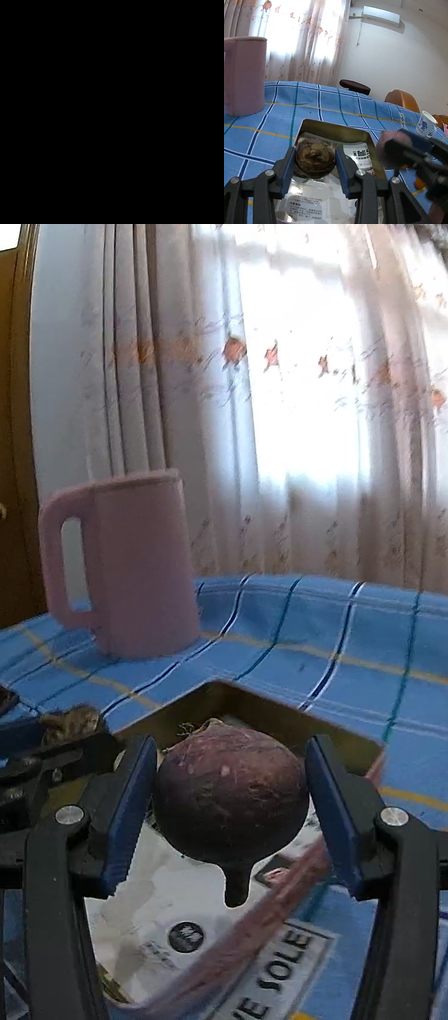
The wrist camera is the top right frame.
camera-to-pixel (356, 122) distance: 384 mm.
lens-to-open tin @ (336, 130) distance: 253 mm.
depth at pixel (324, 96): 418 mm.
